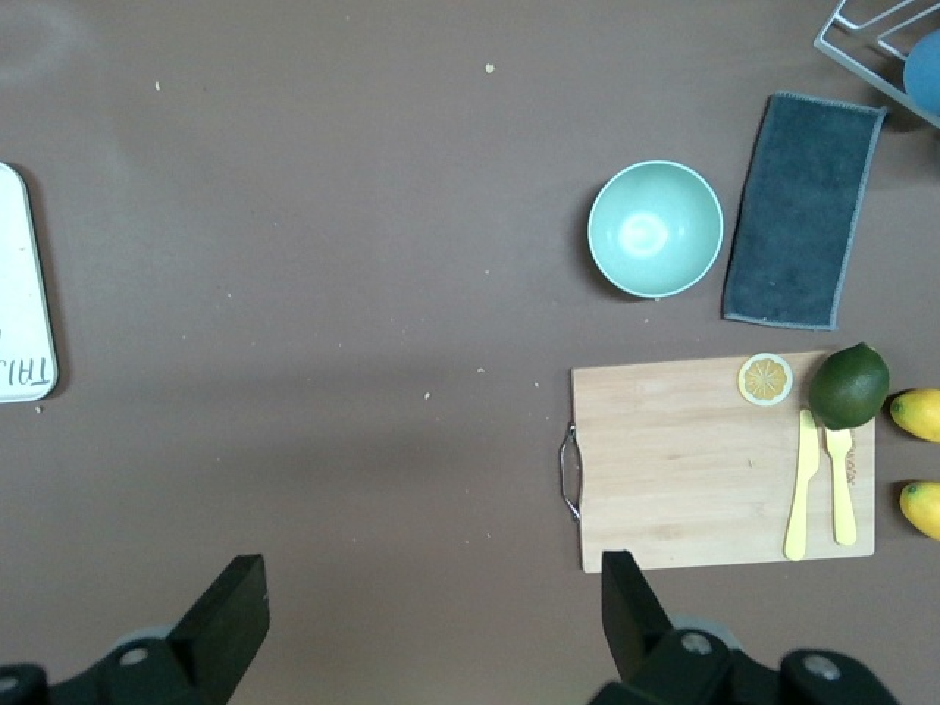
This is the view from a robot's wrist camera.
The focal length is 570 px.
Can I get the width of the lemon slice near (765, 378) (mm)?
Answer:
58 mm
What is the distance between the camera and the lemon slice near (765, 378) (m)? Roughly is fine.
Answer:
0.61 m
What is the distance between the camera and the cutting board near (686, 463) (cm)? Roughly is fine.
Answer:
63 cm
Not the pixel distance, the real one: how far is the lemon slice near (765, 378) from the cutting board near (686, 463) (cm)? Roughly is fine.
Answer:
13 cm
